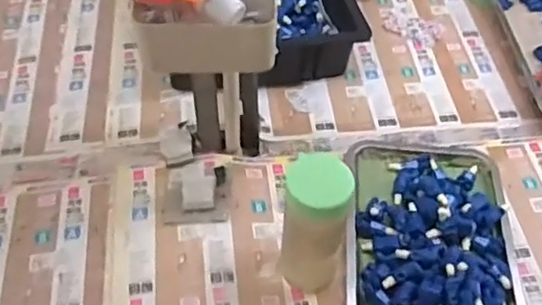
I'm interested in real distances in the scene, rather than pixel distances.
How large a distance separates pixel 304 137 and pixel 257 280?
242mm

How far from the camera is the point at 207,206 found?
0.74 metres

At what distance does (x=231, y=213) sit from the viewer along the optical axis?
2.464 feet

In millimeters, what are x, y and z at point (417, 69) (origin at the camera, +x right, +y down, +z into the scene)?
(235, -134, 948)

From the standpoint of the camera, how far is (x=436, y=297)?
0.66 m

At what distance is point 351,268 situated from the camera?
701 mm

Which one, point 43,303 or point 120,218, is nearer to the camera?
point 43,303

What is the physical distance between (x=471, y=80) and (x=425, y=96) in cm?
9.3

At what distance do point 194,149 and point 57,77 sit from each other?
272 millimetres

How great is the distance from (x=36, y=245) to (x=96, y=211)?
0.08m

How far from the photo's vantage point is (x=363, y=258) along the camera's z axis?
0.73m

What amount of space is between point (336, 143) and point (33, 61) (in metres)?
0.49

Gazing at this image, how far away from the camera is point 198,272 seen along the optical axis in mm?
696

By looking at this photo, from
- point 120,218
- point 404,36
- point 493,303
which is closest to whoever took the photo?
point 493,303

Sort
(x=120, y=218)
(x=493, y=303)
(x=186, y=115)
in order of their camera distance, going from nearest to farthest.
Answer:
1. (x=493, y=303)
2. (x=120, y=218)
3. (x=186, y=115)

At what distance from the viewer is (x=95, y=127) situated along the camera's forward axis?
2.789 ft

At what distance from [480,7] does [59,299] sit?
0.82 meters

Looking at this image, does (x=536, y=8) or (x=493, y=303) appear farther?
(x=536, y=8)

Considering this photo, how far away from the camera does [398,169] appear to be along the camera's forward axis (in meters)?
0.81

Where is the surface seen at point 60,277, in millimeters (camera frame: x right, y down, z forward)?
(-248, 147, 703)

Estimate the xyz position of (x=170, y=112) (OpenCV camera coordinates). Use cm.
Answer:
(-14.5, -5.8, 86.7)

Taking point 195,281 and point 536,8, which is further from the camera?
point 536,8

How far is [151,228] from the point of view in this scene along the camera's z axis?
0.74 meters
